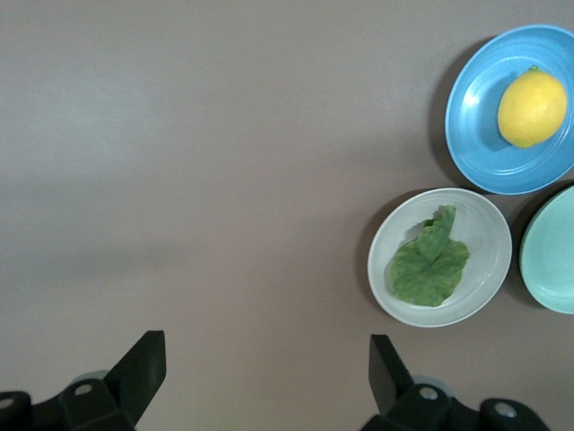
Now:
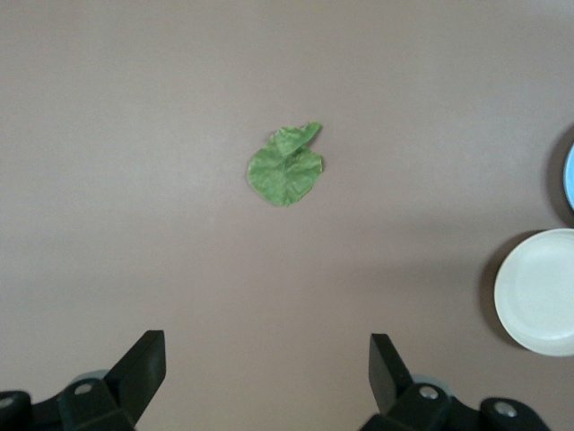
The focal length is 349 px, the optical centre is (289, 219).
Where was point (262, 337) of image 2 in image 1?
[108, 335]
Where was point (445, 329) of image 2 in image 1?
[320, 309]
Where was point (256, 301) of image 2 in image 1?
[92, 296]
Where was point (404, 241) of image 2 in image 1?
[262, 213]
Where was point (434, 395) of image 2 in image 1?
on the gripper
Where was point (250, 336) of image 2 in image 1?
[93, 335]
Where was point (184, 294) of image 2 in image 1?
out of view
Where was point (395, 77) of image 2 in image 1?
out of view
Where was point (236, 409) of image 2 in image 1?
hidden
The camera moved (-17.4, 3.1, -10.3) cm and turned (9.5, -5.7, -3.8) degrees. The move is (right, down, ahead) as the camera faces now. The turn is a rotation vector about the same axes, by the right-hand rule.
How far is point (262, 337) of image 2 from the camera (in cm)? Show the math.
Same point in image 1: (108, 335)
Lens distortion: small
Without the rotation = (108, 335) rotated by (-9.5, 5.7, 3.8) degrees = (130, 384)
Shift in x = 130 - 262 = -132 px
Pixels from centre = 130 - 289 = -159 px
Depth = (focal length × move right - pixels from centre × move ahead) / shift = (349 × (-17.4) - (-159) × (-10.3)) / (-132) = (-6072.6 - 1637.7) / (-132) = -7710.3 / (-132) = 58.4 cm
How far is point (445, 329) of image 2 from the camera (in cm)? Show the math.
Same point in image 1: (320, 309)
Lens distortion: small
Without the rotation = (320, 309) rotated by (-9.5, 5.7, 3.8) degrees = (350, 379)
Shift in x = 350 - 445 = -95 px
Pixels from centre = 350 - 289 = 61 px
Depth = (focal length × move right - pixels from centre × move ahead) / shift = (349 × (-17.4) - 61 × (-10.3)) / (-95) = (-6072.6 - (-628.3)) / (-95) = -5444.3 / (-95) = 57.3 cm
